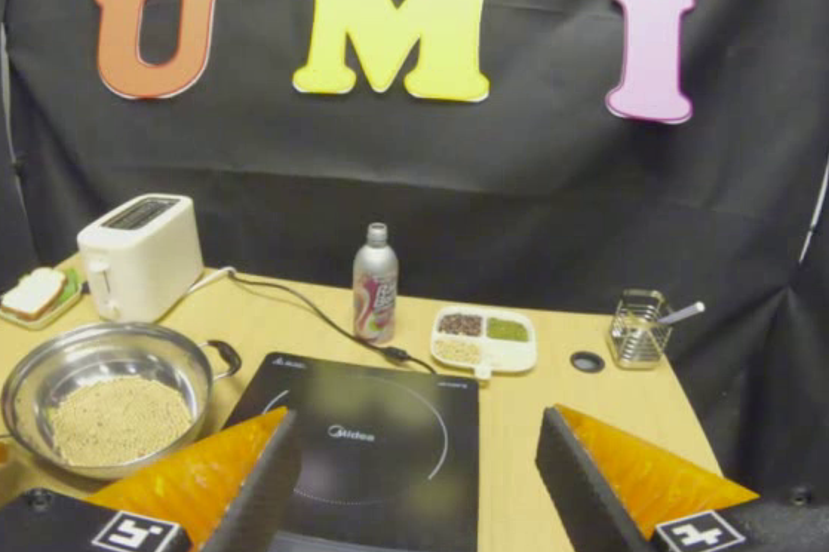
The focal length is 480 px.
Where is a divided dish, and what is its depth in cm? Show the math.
Position in the image: (482, 339)
Edges: (430, 342), (539, 342)
Apparent span = 539 − 430 = 109 px
Real span ≈ 16.4 cm
Depth = focal length × real span ÷ apparent span = 480 × 16.4 ÷ 109 = 72.2 cm
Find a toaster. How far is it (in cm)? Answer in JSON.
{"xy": [140, 255], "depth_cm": 63.9}
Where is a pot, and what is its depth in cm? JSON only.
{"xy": [30, 395], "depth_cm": 39.5}
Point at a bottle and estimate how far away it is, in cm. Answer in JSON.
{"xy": [374, 284], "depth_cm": 65.6}
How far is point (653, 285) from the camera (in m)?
0.883
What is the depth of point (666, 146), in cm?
78.6
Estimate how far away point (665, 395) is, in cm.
58.8
